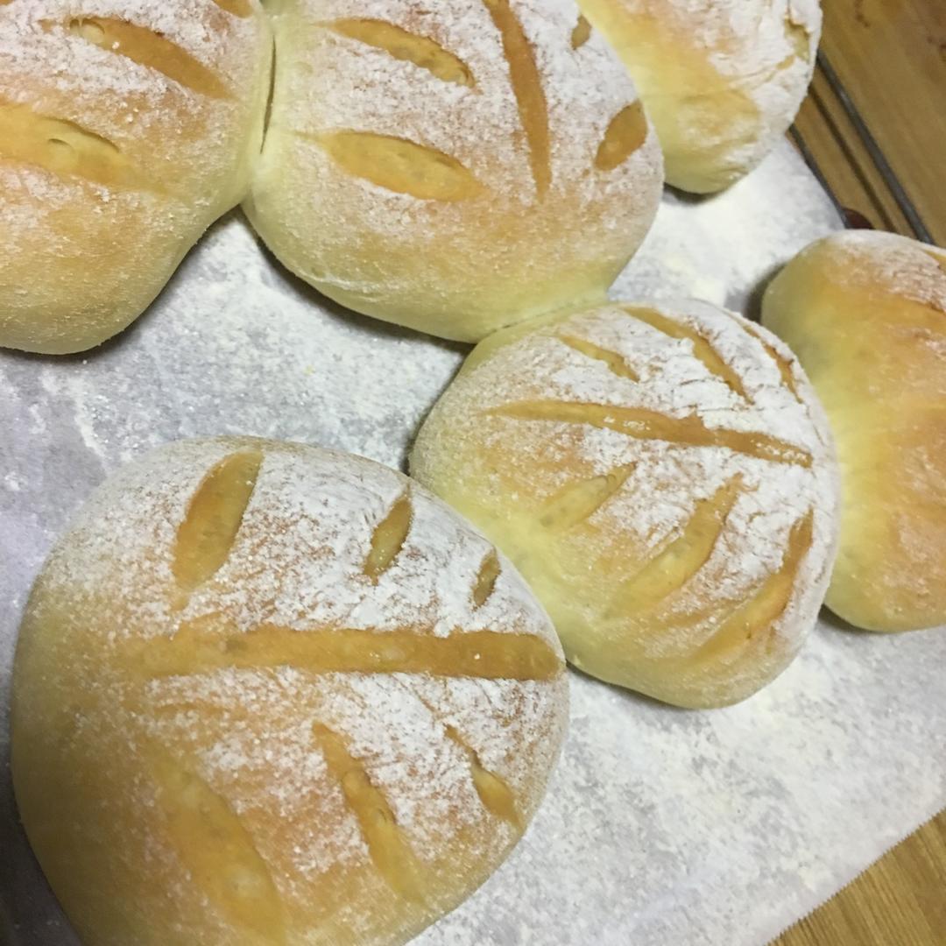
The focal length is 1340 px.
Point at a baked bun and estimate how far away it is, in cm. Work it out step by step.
Location: (649, 491)
Edges: (490, 340), (801, 638)
Size in pixels = sqrt((801 - 490)**2 + (638 - 340)**2) = 431 px
True size ~ 9.3 cm
Depth = focal length * true size / size in pixels = 1340 * 9.3 / 431 = 28.9 cm
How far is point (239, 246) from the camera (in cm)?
31.3
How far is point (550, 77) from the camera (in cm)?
29.3
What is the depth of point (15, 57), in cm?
25.1
